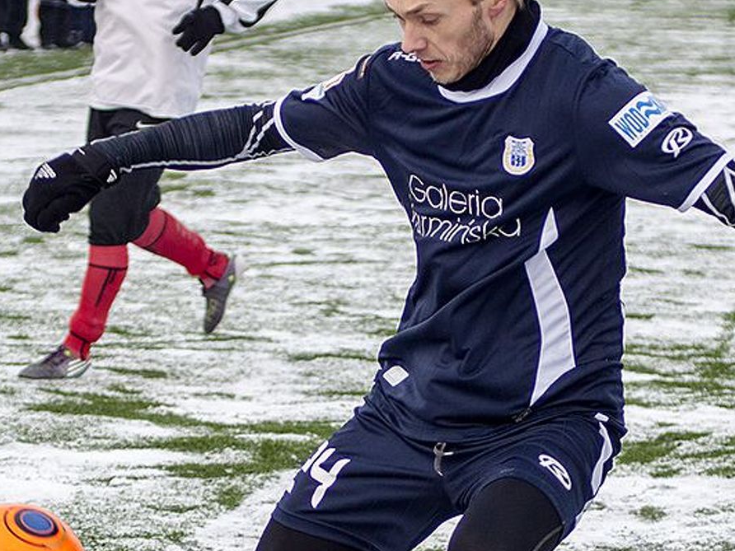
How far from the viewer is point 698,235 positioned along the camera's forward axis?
36.5ft

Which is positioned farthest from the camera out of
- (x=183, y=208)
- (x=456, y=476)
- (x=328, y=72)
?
(x=328, y=72)

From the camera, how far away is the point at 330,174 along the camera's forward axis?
1286 cm

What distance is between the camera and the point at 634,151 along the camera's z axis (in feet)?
12.6

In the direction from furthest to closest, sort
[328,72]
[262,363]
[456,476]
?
[328,72] > [262,363] > [456,476]

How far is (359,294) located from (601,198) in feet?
18.2

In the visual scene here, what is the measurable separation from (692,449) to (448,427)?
3.32 m

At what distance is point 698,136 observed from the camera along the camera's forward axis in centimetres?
385

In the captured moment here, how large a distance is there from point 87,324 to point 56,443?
0.99 m

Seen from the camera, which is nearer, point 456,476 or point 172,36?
point 456,476

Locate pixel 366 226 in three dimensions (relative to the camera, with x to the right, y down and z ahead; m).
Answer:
(-0.01, -0.25, 11.23)

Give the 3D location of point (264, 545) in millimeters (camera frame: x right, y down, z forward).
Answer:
(-184, 481, 3899)

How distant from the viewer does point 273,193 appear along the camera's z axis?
12.1m

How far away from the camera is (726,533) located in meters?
6.22

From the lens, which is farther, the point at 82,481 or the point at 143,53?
the point at 143,53

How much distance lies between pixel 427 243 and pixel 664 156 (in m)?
0.50

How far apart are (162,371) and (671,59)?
11.0 metres

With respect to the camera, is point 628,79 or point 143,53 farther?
point 143,53

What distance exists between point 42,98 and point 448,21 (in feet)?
39.3

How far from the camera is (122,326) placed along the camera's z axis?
9.03 meters

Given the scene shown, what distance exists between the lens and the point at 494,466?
3855 mm

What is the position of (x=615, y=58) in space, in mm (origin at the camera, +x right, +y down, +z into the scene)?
(2078, -1824, 18470)

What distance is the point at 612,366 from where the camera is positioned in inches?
159
